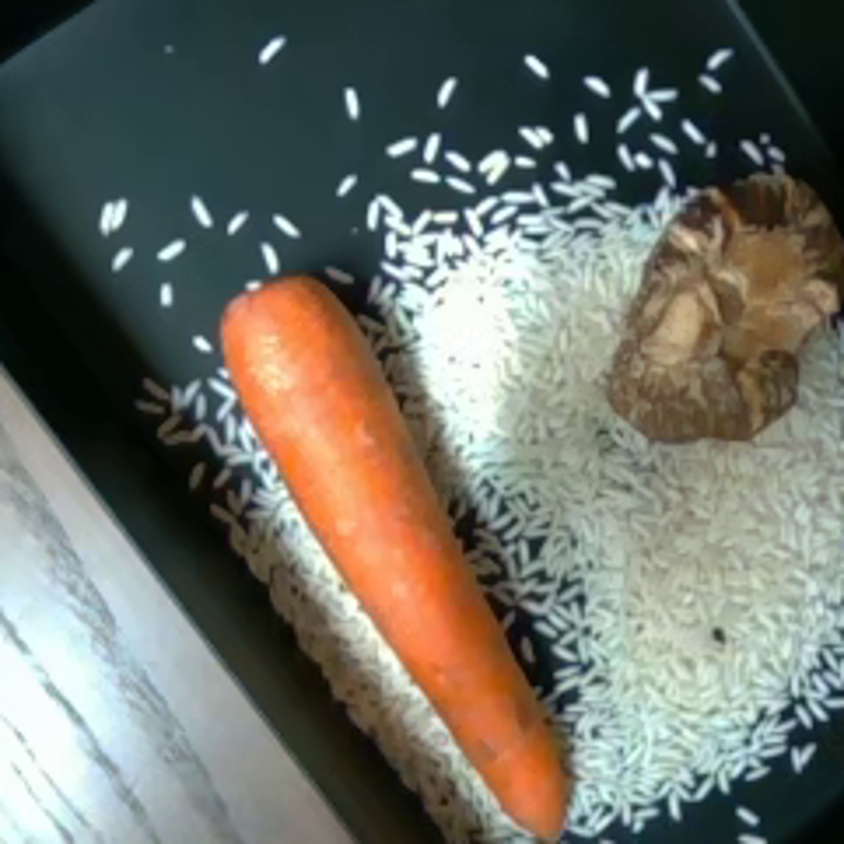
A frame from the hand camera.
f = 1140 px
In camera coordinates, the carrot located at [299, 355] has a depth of twenty-three centimetres.
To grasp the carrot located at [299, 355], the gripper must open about two centimetres.
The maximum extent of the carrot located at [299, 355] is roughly fourteen centimetres.
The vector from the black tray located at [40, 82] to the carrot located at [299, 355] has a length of nine centimetres.
